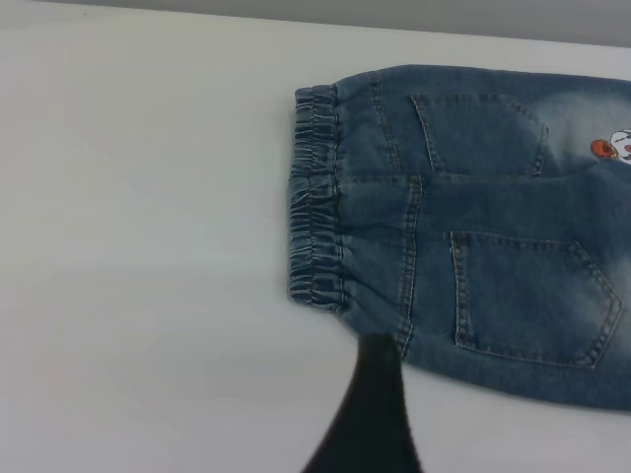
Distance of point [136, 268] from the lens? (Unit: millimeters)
About 489 mm from the camera.

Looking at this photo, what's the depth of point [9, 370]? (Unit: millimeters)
Roughly 429 mm.

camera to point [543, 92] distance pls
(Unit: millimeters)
Around 659 mm.

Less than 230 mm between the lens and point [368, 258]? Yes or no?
no

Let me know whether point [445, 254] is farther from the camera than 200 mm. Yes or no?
yes

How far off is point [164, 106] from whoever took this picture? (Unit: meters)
The depth is 0.599 m.

